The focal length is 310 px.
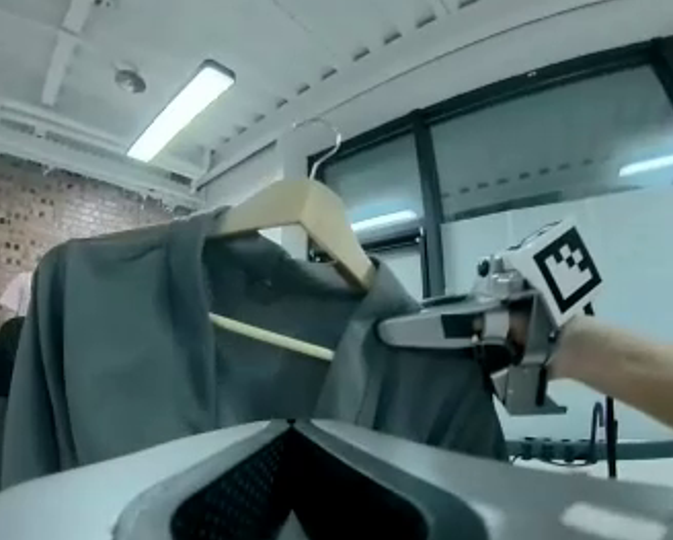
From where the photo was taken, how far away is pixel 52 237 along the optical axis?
6.104 feet

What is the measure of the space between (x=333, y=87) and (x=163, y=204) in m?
1.959

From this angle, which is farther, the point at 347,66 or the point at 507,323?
the point at 347,66

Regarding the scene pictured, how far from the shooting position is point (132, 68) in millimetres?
1337

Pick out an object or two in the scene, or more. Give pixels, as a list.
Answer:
- hanger (304, 216)

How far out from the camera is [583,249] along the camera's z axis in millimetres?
218

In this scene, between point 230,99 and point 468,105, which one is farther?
point 230,99

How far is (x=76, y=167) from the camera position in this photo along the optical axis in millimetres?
2000

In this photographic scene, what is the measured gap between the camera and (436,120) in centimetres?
198.3

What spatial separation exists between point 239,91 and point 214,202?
1126 millimetres

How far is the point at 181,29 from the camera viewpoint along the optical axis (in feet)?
4.753

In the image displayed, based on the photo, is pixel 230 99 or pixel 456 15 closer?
pixel 456 15

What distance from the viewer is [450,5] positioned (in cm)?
143.7

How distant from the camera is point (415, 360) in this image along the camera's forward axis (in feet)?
0.855

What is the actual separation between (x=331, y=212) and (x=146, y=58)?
88.87 inches

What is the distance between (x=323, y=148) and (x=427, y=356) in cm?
244.9

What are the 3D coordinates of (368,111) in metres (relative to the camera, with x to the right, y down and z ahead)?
(0.240, -1.102, 2.047)

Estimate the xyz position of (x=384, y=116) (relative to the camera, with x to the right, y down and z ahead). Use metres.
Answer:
(0.360, -1.094, 2.094)
